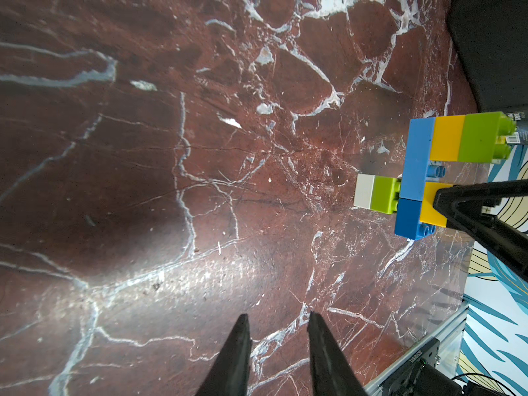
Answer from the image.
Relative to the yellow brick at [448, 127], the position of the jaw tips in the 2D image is lower.
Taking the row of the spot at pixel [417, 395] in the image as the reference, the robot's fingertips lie above it.
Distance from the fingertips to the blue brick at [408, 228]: 15.9 centimeters.
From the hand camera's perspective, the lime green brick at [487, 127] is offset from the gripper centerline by 5.8 centimeters up.
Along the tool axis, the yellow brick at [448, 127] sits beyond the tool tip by 11.9 centimeters.
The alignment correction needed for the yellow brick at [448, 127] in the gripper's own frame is 13.6 centimeters right and 5.5 centimeters up.
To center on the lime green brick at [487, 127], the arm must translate right.
